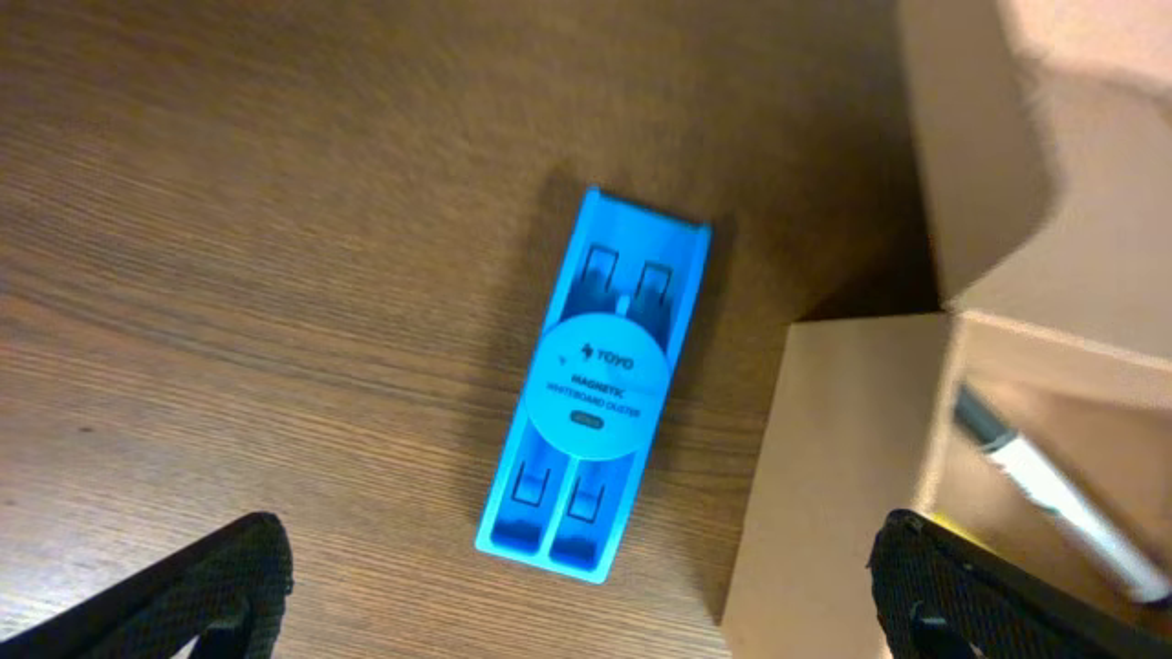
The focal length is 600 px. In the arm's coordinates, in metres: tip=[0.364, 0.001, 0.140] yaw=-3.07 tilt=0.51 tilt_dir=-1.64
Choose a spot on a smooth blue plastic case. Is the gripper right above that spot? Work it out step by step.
Smooth blue plastic case: pixel (563, 491)
Spot straight below the gripper: (559, 438)
Error right in the picture ≈ 0.001 m
Error up in the picture ≈ -0.023 m
Picture right, in the arm's axes = (cos(yaw), sin(yaw)) = (cos(-3.07), sin(-3.07)) = (-0.997, -0.072)
Picture up, in the arm's axes = (-sin(yaw), cos(yaw)) = (0.072, -0.997)
Move = error right × picture right + error up × picture up = 0.001 × (-0.997, -0.072) + (-0.023) × (0.072, -0.997) = (-0.003, 0.023) m
Goal = tip + move = (0.364, 0.001) + (-0.003, 0.023) = (0.361, 0.024) m
Length of the move = √((-0.003)² + 0.023²) = 0.023 m
Lined up (within 0.02 m)? 0.023 ≥ 0.02, so no
